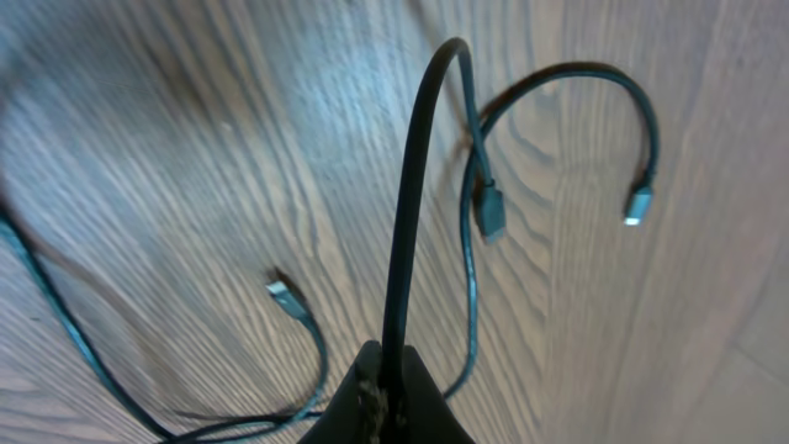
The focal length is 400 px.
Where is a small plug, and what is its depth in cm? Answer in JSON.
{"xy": [488, 199], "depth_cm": 20.7}
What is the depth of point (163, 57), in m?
0.134
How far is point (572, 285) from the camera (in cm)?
28.8
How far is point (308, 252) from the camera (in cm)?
19.8
